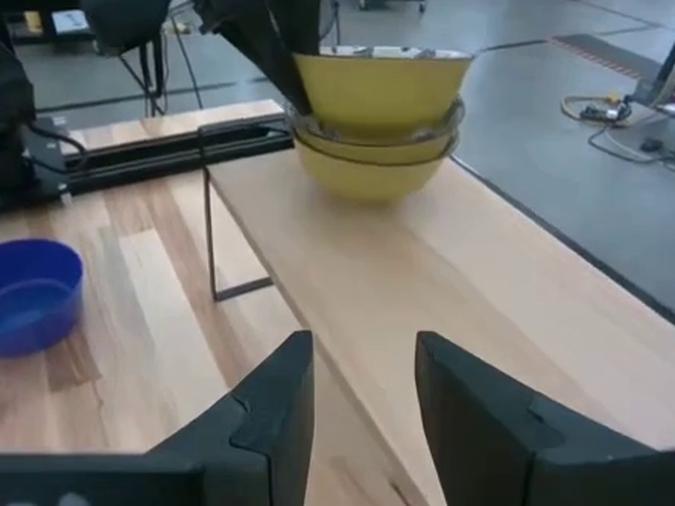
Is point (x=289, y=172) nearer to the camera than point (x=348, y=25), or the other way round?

Point (x=289, y=172).

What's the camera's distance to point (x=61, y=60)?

311 centimetres.

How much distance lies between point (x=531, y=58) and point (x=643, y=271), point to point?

253 centimetres.

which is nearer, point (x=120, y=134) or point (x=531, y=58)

Point (x=120, y=134).

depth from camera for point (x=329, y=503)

34 centimetres.

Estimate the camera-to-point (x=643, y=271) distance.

206 centimetres.

